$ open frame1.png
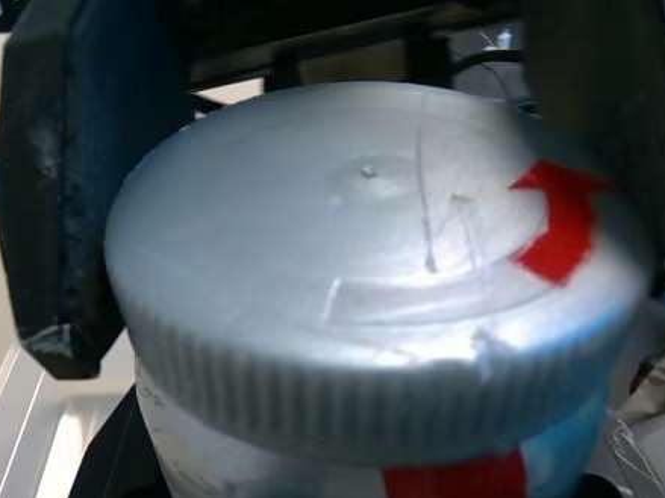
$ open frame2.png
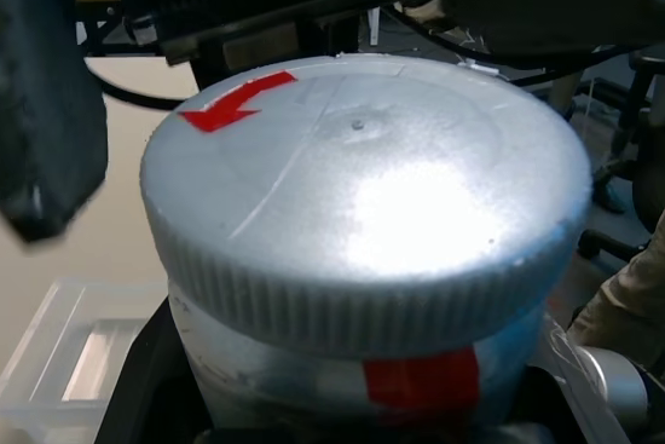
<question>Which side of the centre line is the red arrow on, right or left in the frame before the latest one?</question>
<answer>Right</answer>
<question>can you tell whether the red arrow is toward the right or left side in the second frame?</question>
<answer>Left</answer>
